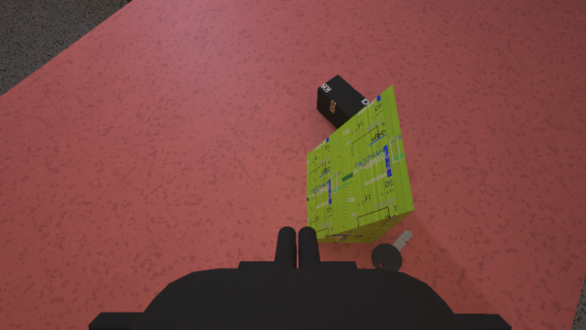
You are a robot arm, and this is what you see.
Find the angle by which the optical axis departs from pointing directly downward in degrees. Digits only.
25
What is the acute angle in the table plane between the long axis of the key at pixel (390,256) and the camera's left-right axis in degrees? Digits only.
60
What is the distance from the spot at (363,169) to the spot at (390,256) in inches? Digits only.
3.8
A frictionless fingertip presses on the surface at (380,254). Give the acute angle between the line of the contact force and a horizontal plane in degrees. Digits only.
90
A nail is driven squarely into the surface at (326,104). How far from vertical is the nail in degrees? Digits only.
90
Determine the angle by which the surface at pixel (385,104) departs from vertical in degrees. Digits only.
29
